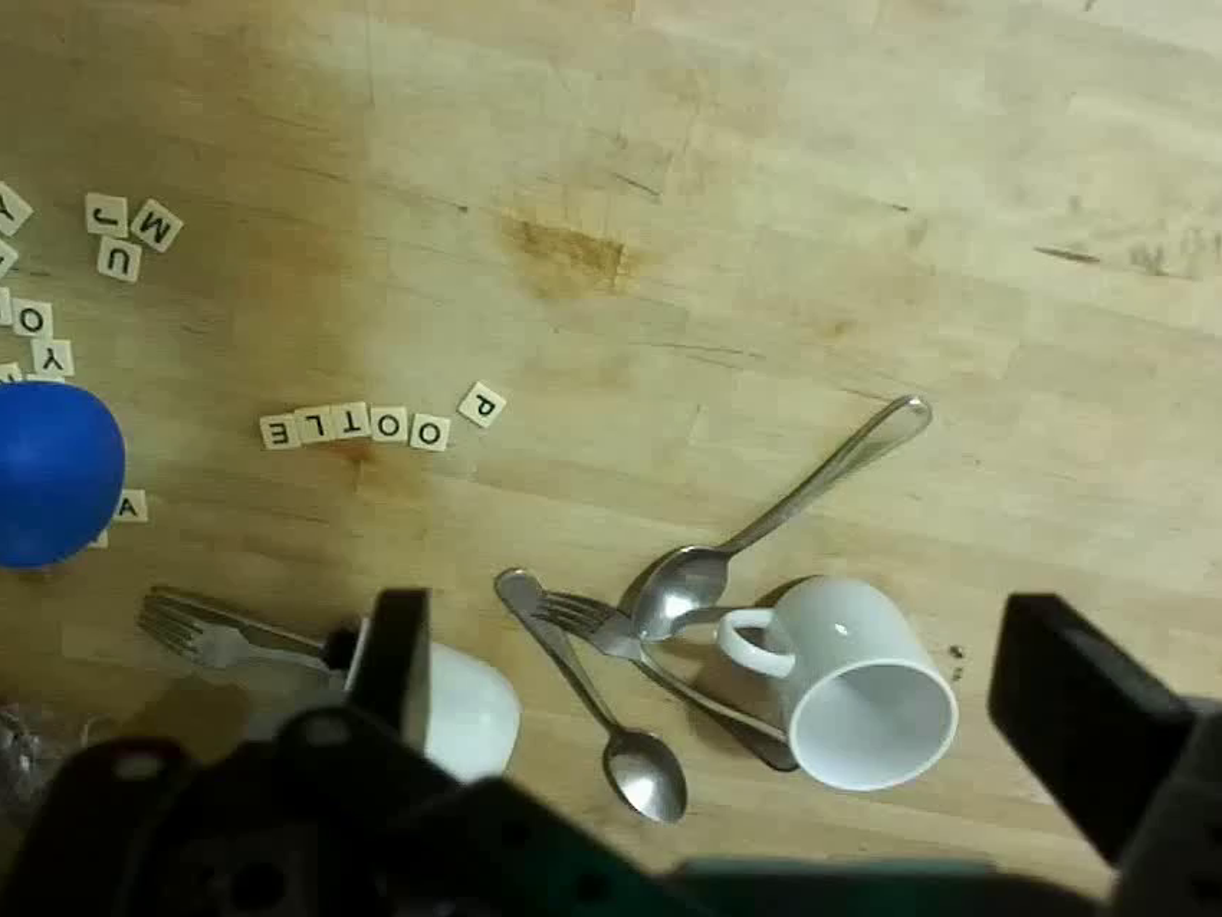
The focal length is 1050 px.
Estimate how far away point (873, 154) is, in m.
0.481
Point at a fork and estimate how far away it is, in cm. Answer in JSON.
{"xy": [575, 613], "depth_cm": 59.5}
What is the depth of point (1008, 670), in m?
0.156
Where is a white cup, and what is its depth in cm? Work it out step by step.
Position in the image: (863, 692)
Opposite edges: (785, 593), (912, 779)
Apparent size = √((912 − 785)² + (779 − 593)²) = 225 px
Real size ≈ 11.2 cm
Depth = focal length × real size / apparent size = 1050 × 11.2 / 225 = 52.3 cm
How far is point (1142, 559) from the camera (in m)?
0.580
